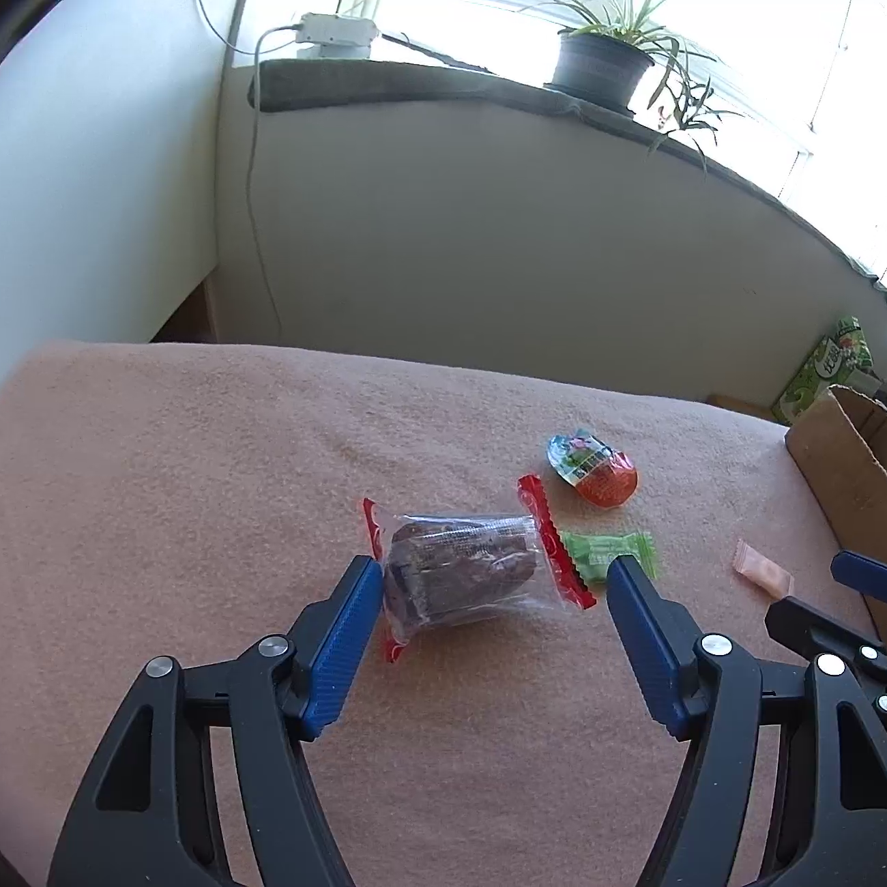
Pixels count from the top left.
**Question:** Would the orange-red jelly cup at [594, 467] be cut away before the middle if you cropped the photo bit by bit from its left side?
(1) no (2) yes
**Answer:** 1

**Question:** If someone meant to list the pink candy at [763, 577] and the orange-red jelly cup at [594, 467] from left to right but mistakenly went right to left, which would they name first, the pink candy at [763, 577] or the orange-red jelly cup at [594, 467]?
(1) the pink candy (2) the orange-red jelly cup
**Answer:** 1

